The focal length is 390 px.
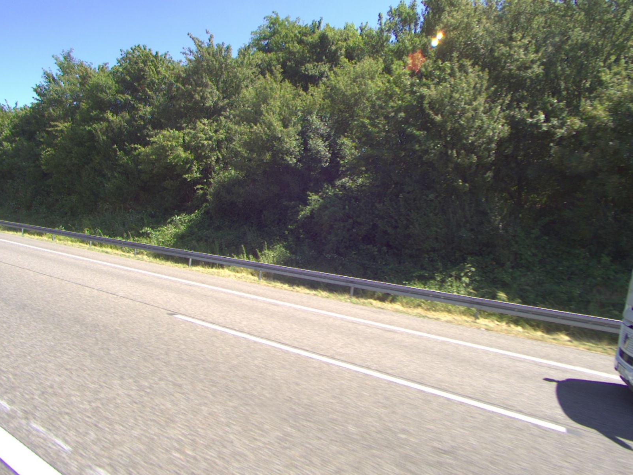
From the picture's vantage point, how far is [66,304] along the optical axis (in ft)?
22.0

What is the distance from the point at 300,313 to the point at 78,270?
7317 mm

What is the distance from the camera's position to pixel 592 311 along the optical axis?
11.8 meters

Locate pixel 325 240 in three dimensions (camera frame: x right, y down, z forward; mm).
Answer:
(442, 156, 19666)

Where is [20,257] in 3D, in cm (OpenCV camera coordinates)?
(-1006, 66, 1289)

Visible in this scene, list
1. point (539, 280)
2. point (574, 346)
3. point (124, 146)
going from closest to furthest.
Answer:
point (574, 346)
point (539, 280)
point (124, 146)

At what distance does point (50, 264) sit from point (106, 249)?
11.7m

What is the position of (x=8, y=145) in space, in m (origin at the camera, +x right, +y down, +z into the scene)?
(-27.79, -7.98, 34.44)

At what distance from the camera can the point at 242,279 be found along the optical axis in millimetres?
15311

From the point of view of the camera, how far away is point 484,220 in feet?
52.6

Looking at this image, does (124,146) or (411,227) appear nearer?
(411,227)

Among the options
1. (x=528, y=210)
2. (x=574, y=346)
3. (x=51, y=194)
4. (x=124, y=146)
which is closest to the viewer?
(x=574, y=346)

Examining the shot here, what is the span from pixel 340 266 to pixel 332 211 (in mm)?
2417

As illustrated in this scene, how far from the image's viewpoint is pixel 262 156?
63.9ft

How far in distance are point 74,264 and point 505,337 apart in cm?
1346

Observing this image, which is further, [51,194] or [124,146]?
[51,194]

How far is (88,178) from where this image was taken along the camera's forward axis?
28949 millimetres

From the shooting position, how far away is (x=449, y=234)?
16337 mm

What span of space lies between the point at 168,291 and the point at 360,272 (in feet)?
29.4

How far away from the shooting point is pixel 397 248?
17.8m

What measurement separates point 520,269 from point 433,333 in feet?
28.0

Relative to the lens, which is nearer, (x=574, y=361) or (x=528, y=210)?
(x=574, y=361)

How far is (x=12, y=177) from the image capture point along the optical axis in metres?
37.1
